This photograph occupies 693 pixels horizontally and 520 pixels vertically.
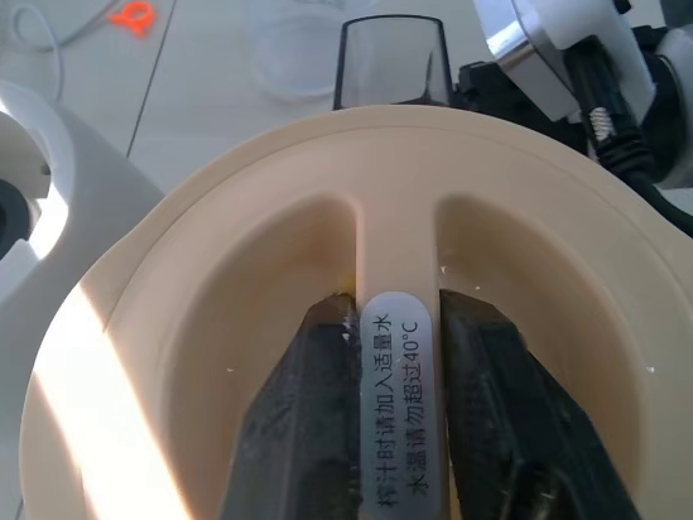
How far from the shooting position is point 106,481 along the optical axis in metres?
0.088

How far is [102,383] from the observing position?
0.307 ft

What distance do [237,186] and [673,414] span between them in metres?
0.097

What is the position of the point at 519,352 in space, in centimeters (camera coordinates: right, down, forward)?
(2.5, 1.3, 7.1)

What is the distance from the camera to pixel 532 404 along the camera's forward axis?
6.3 centimetres

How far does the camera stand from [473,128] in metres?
0.115

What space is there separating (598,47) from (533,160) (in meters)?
0.049

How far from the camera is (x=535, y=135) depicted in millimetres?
114

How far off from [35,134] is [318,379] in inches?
5.35

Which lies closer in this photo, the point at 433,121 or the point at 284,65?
the point at 433,121

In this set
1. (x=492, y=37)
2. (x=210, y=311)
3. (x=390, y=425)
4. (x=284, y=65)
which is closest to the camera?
(x=390, y=425)

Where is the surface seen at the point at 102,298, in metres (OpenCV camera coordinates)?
(-0.050, 0.008, 0.100)

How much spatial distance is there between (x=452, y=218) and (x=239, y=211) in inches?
1.84

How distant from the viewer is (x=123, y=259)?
0.340ft

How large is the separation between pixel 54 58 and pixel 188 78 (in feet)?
0.355

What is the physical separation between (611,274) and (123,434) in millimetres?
99

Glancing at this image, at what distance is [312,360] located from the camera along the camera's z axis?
71mm

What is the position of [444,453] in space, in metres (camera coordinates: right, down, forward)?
(0.015, 0.031, 0.077)

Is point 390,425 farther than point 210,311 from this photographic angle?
No

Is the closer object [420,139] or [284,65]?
[420,139]

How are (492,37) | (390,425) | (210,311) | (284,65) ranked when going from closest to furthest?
(390,425)
(210,311)
(492,37)
(284,65)

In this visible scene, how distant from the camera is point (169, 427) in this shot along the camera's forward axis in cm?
9.2

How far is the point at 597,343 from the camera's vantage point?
0.326 ft
